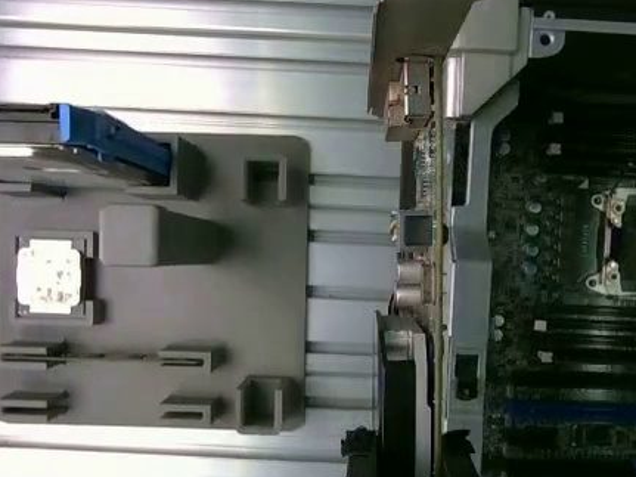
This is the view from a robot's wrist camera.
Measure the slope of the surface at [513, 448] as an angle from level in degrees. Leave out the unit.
2
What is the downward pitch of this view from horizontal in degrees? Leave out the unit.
84
